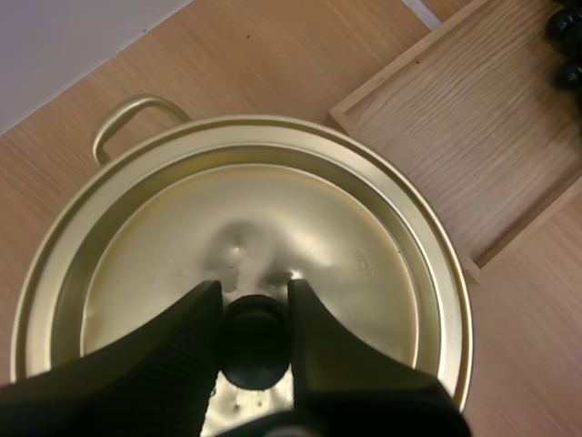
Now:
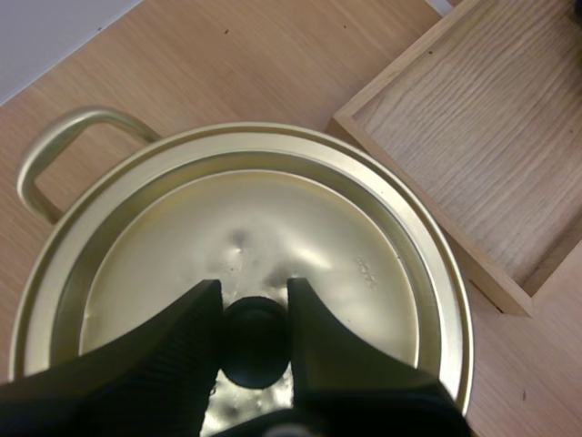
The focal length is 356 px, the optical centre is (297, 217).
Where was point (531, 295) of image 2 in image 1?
[480, 267]
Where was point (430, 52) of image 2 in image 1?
[417, 62]
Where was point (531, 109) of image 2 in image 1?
[500, 115]
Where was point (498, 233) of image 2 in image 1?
[461, 217]
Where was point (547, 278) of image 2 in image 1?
[496, 254]
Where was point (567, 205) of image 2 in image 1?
[524, 197]
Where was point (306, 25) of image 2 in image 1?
[314, 34]
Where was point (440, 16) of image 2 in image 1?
[429, 31]
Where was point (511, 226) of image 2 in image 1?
[473, 211]
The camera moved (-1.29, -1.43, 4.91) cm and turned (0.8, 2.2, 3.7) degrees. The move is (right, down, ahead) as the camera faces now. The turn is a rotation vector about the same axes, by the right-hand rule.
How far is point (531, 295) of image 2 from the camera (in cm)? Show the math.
Same point in image 1: (480, 267)
Lens distortion: small
With the camera's turn undone = (480, 267) rotated by (-0.8, -2.2, -3.7) degrees = (466, 260)
Disparity in x = 466 - 531 = -65 px
Pixels from centre = 466 - 297 = 169 px
Depth = (focal length * move right - pixels from centre * move ahead) / disparity = (356 * (-1.29) - 169 * 4.91) / (-65) = (-459.24 - 829.79) / (-65) = -1289.03 / (-65) = 19.8 cm
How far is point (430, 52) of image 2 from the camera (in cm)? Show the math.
Same point in image 1: (417, 62)
Lens distortion: small
With the camera's turn undone = (417, 62) rotated by (-0.8, -2.2, -3.7) degrees = (391, 63)
Disparity in x = 391 - 430 = -39 px
Pixels from centre = 391 - 297 = 94 px
Depth = (focal length * move right - pixels from centre * move ahead) / disparity = (356 * (-1.29) - 94 * 4.91) / (-39) = (-459.24 - 461.54) / (-39) = -920.78 / (-39) = 23.6 cm
